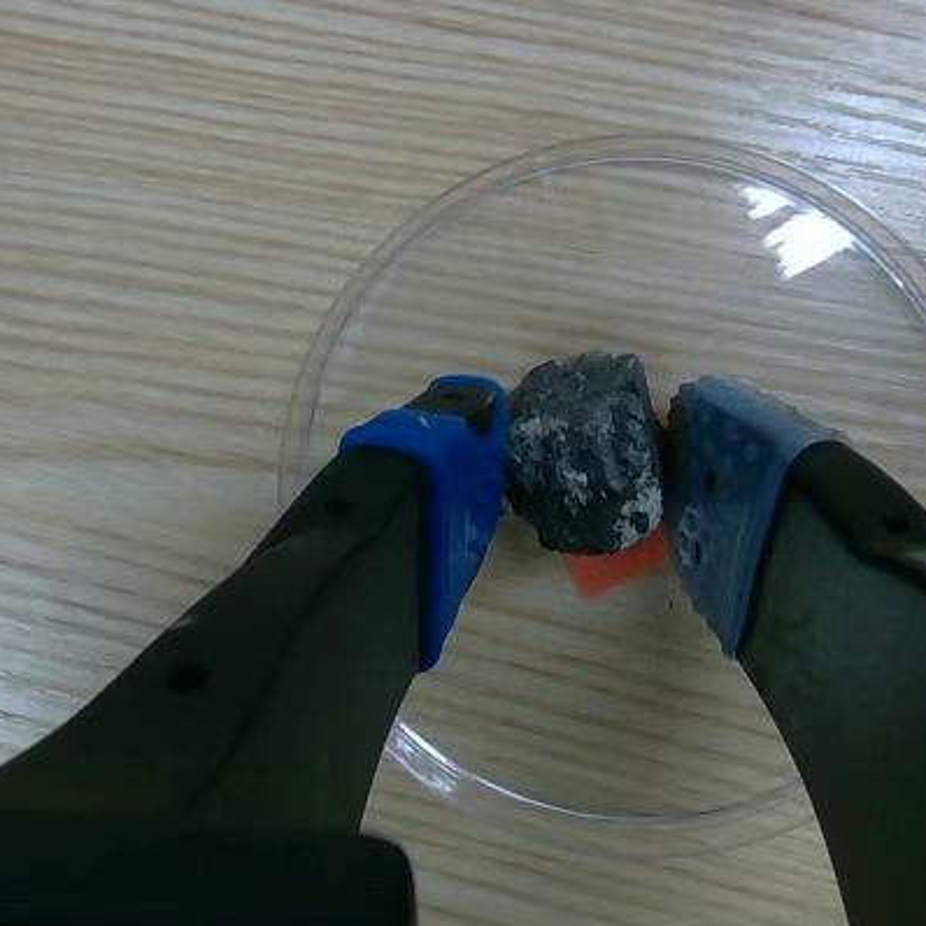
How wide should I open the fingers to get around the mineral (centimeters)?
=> Approximately 2.2 cm.
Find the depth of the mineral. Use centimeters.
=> I'd estimate 12.9 cm.
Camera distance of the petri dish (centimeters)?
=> The petri dish sits about 13.2 cm away.
